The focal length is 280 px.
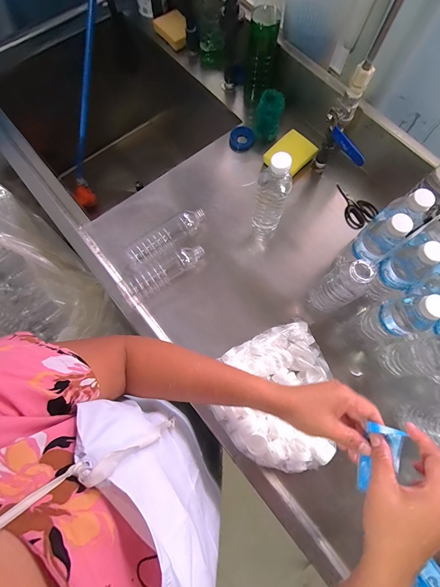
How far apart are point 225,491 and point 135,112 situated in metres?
1.620

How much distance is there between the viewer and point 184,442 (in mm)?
375

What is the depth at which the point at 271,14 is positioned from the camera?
21.18 inches

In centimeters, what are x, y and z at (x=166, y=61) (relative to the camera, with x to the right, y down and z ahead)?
(-19.0, -82.2, 98.4)

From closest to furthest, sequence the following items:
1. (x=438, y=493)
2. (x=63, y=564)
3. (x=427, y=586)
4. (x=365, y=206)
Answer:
(x=63, y=564), (x=438, y=493), (x=427, y=586), (x=365, y=206)

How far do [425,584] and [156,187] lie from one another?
815 millimetres

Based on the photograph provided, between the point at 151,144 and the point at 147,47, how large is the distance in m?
0.299

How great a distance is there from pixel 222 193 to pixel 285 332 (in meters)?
0.340

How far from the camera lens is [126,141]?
110.3cm

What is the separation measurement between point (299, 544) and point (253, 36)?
0.936 metres

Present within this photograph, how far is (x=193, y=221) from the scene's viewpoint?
0.567m

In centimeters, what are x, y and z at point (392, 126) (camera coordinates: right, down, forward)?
(33.1, -31.9, 53.3)

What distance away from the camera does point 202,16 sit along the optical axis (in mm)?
655

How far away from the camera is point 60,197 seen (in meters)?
0.631

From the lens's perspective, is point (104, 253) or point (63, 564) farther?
point (104, 253)

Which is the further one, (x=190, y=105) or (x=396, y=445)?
(x=190, y=105)

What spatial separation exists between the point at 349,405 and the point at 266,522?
1.132 meters

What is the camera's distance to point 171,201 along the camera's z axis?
0.604 m

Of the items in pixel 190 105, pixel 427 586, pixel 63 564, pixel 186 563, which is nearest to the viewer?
pixel 63 564

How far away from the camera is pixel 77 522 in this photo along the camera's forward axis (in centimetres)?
18.5

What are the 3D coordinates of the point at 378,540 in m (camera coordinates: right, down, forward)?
(0.148, 0.230, 0.258)

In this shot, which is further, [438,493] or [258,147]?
[258,147]

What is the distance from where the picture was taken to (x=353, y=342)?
0.549 metres
